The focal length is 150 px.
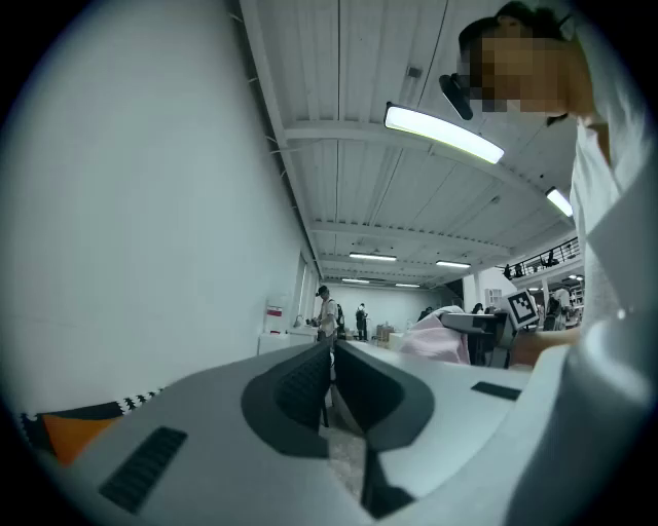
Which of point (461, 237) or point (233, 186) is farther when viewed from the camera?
point (461, 237)

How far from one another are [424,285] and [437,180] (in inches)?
162.24

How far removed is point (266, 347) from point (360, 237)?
288.1 centimetres

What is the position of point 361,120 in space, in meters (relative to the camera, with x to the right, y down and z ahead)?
(0.313, -1.392, 1.191)

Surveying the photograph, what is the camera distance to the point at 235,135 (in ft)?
2.794

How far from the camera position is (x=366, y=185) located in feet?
6.713

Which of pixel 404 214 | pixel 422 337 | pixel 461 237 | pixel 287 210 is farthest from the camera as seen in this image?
pixel 461 237

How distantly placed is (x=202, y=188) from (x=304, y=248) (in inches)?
116.99

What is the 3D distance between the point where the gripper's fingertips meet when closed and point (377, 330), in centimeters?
550.0

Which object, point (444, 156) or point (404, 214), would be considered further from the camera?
point (404, 214)

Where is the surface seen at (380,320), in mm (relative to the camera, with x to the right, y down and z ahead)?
(1736, 1945, 4920)

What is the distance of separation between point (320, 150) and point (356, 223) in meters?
1.667

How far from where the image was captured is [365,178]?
1.927m

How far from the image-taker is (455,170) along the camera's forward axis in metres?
1.455

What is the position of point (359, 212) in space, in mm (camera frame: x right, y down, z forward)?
(533, -901, 2666)

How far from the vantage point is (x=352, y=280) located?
197.28 inches

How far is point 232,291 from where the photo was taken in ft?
3.553

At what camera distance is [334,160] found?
1718 mm

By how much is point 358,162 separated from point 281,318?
6.749 feet

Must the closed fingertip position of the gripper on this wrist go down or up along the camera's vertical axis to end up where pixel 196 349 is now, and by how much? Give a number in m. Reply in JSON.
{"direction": "down", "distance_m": 0.470}

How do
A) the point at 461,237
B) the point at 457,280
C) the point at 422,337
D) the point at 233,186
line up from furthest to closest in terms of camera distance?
the point at 457,280 > the point at 461,237 > the point at 233,186 > the point at 422,337

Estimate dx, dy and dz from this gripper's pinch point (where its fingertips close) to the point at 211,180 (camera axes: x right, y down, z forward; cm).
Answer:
(-73.0, -55.8, 64.0)

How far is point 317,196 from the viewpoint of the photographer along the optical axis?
239.6 centimetres

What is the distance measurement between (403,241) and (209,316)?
147.91 inches

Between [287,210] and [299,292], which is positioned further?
[299,292]

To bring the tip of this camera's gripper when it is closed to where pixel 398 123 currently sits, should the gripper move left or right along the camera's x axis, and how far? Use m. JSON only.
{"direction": "right", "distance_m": 0.547}

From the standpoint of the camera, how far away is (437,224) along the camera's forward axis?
264.7 cm
